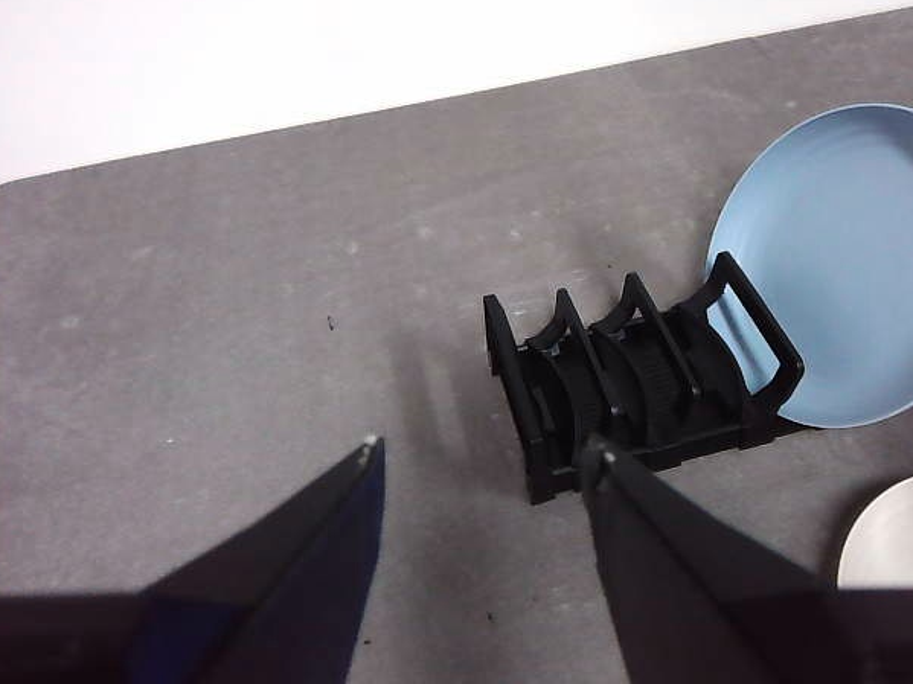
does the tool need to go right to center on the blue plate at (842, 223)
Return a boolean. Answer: True
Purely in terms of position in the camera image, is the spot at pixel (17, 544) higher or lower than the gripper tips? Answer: Lower
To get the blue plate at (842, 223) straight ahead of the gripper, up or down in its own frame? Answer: Down
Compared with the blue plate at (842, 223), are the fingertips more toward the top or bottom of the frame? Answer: Bottom
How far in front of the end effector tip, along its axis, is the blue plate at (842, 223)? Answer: 34.1 centimeters
